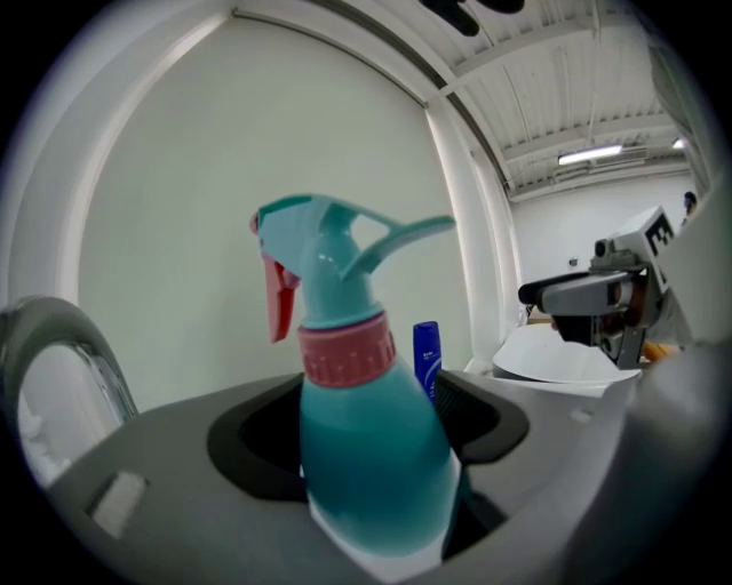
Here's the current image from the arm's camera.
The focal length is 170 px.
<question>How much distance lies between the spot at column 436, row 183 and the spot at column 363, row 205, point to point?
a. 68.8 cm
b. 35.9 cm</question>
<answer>a.</answer>
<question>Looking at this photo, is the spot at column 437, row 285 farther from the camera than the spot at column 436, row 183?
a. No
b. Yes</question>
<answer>a.</answer>
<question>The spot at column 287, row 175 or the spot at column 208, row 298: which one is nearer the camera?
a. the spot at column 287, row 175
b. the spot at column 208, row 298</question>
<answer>b.</answer>
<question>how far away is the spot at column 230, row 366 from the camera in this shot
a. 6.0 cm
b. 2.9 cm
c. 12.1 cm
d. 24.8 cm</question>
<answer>d.</answer>
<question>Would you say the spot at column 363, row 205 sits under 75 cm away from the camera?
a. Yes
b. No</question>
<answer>a.</answer>
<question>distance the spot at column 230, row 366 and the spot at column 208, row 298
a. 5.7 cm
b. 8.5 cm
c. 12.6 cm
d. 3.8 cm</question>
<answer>c.</answer>
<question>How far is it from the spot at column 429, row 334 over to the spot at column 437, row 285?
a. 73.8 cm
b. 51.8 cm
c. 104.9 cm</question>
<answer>b.</answer>
